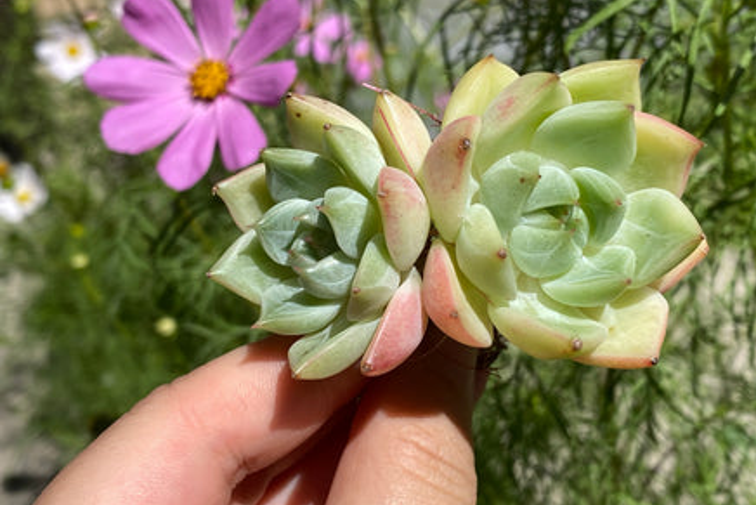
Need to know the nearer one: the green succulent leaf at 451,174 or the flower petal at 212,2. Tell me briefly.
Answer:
Closer: the green succulent leaf
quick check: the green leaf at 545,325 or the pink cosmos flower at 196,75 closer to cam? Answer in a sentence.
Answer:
The green leaf is in front.
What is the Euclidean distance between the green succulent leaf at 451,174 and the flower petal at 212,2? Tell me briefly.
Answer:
About 12.9 centimetres, straight-line.
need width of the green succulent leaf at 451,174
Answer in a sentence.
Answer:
That'd be about 0.9 centimetres.
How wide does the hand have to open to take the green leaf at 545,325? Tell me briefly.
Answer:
1.0 centimetres wide.
